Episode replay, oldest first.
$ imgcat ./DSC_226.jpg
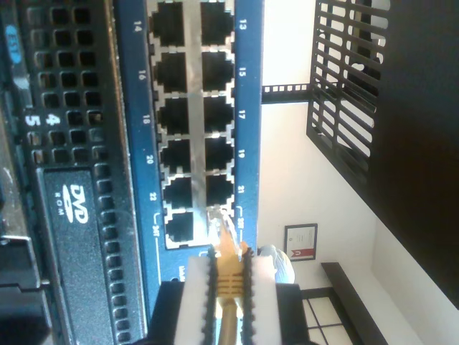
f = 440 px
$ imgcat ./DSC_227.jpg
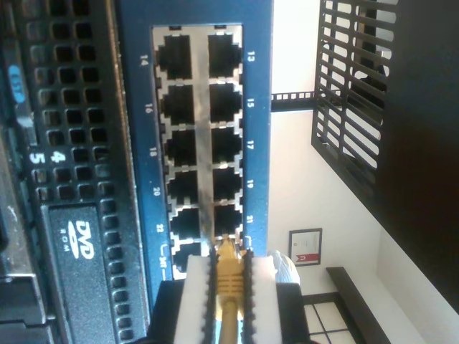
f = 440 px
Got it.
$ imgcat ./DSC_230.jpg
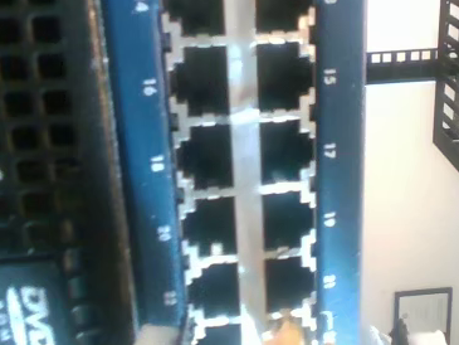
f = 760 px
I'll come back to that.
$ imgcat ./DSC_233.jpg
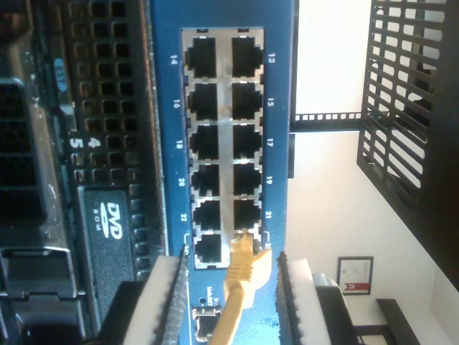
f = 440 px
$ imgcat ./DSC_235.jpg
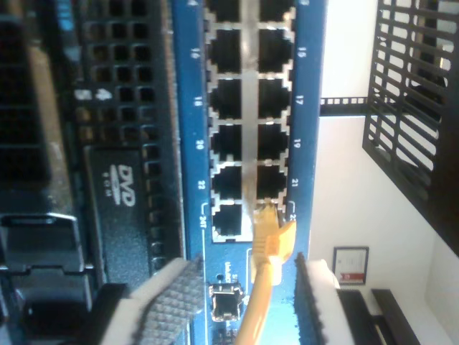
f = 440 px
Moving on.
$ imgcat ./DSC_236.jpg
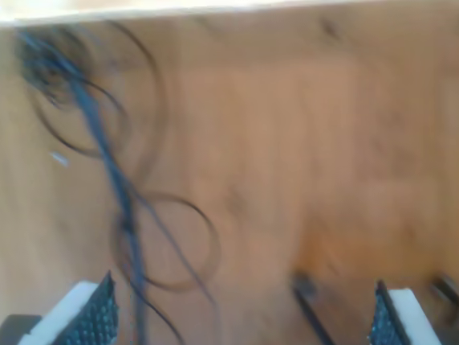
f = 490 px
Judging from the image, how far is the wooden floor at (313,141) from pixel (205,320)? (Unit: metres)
around 0.136 m

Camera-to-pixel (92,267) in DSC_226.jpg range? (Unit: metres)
around 0.148 m

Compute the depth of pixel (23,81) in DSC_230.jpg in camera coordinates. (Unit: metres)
around 0.120 m

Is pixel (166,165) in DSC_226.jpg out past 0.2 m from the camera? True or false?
false

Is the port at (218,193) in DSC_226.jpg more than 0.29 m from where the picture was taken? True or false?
false

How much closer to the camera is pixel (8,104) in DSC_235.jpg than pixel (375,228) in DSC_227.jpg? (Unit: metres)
4.550 m

